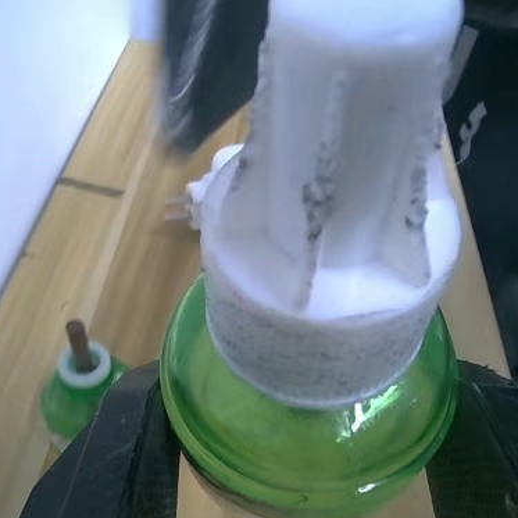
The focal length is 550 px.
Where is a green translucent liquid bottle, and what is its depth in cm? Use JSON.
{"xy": [292, 470], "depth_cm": 6.7}
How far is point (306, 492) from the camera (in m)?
0.068
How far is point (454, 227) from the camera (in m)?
0.056
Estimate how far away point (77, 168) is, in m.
0.377
